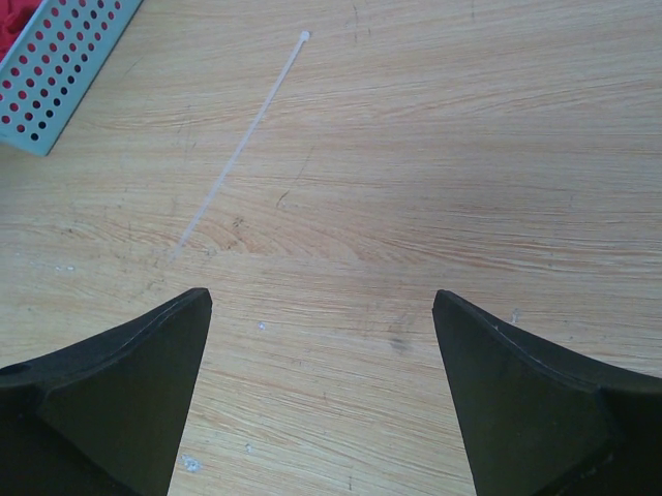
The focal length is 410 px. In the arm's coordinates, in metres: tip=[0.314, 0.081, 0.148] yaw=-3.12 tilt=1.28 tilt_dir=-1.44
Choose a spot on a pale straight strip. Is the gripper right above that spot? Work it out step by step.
Pale straight strip: pixel (304, 36)
Spot straight below the gripper: (403, 347)
Error right in the image ~ -0.074 m
Error up in the image ~ 0.290 m
Image right, in the arm's axes = (cos(yaw), sin(yaw)) = (cos(-3.12), sin(-3.12)) = (-1.000, -0.022)
Image up, in the arm's axes = (-sin(yaw), cos(yaw)) = (0.022, -1.000)
Move = error right * image right + error up * image up = -0.074 * (-1.000, -0.022) + 0.290 * (0.022, -1.000) = (0.080, -0.288) m
Target = tip + move = (0.314, 0.081) + (0.080, -0.288) = (0.394, -0.207) m
Length of the move = sqrt(0.080**2 + (-0.288)**2) = 0.299 m
Lined up (within 0.02 m)? 0.299 >= 0.02, so no
